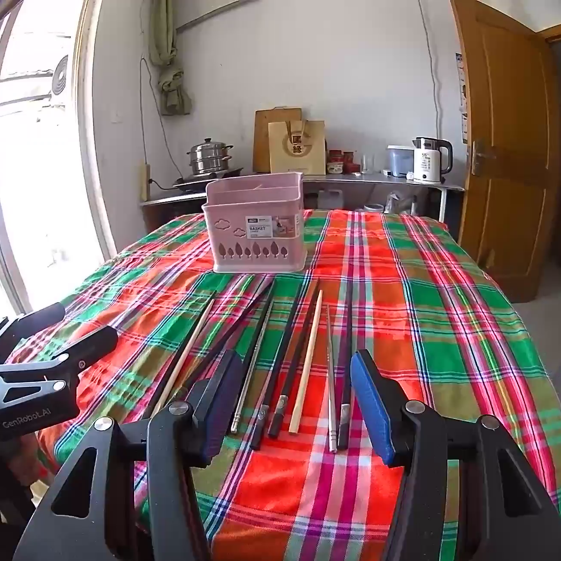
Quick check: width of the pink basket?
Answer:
14.5 centimeters.
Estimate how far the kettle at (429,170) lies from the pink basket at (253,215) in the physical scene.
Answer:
111.2 centimeters.
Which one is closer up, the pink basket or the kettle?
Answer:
The pink basket.
